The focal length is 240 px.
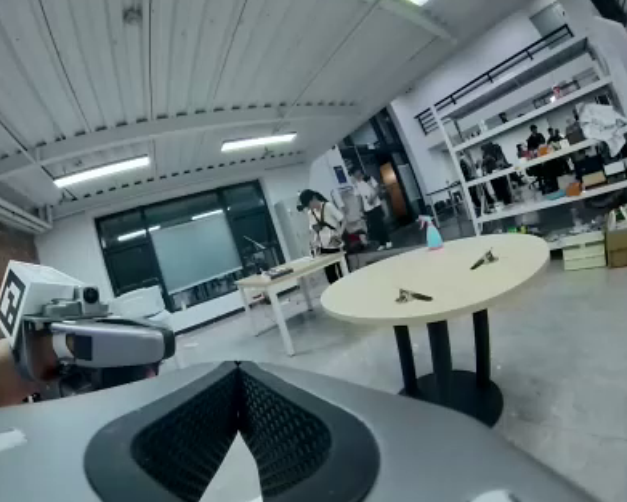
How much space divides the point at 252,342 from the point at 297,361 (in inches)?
34.85

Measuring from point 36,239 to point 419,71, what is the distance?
6601mm

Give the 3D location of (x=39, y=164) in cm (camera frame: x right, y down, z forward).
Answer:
(-279.3, -90.7, 138.4)

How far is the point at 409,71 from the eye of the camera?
2996mm

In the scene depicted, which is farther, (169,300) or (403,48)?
(169,300)

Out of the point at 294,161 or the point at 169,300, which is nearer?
the point at 169,300

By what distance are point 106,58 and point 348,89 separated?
3.101 meters

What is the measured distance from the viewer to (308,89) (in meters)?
2.857

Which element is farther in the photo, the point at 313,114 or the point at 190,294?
the point at 190,294

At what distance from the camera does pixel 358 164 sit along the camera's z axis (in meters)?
5.637

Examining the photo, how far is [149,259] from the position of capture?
3.648m

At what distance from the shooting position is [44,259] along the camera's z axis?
2.435 m

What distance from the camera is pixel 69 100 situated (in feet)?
3.790

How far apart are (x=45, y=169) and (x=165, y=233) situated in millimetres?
2321

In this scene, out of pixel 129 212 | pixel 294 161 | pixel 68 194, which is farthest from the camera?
pixel 294 161

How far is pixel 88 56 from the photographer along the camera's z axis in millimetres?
943

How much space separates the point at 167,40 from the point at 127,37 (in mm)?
324

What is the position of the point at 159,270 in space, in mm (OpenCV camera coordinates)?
(-2702, 388, 3720)

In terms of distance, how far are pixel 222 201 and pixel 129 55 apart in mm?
3320

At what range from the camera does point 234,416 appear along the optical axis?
97 millimetres

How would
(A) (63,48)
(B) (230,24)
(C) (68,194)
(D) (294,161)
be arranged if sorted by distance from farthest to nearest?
(D) (294,161) > (C) (68,194) > (B) (230,24) > (A) (63,48)

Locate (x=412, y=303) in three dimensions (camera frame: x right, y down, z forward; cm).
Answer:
(31.1, 16.2, 76.4)

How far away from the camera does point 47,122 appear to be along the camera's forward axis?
1.176m
